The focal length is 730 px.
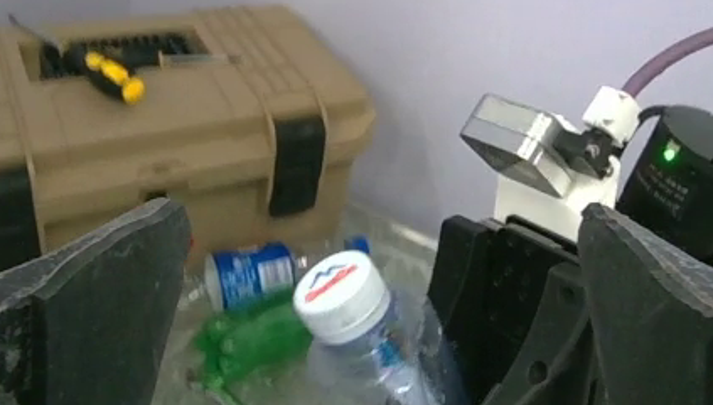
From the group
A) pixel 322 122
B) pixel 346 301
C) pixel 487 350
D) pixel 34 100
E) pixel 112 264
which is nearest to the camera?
pixel 112 264

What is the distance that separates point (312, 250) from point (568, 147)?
54.4 cm

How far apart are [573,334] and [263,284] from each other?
489mm

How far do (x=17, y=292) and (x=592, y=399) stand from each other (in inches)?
10.34

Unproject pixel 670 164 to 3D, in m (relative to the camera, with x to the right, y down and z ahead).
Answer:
(0.147, -0.018, 0.329)

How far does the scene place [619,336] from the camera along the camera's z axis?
4.75 inches

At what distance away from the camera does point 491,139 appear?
0.303 metres

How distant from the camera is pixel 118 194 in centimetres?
63.4

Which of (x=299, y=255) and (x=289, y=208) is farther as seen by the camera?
(x=299, y=255)

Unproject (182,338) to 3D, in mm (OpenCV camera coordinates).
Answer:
(-167, 130, 737)

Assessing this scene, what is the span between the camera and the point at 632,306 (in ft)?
0.372

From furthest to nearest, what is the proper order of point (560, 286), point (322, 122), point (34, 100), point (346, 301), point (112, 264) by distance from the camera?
point (322, 122) → point (34, 100) → point (560, 286) → point (346, 301) → point (112, 264)

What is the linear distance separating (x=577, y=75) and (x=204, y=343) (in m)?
0.454

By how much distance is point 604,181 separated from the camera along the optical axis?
0.986ft

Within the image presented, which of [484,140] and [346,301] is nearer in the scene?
[346,301]

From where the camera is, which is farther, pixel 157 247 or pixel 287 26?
pixel 287 26

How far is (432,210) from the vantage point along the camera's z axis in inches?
36.64

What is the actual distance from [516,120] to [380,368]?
11.4cm

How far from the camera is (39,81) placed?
657mm

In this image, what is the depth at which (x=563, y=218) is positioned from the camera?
31.2 cm

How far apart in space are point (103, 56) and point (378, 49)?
316 millimetres

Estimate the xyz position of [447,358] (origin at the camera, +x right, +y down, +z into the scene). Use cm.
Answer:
(4.1, 6.8, 32.8)

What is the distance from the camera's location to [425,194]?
92.2 centimetres
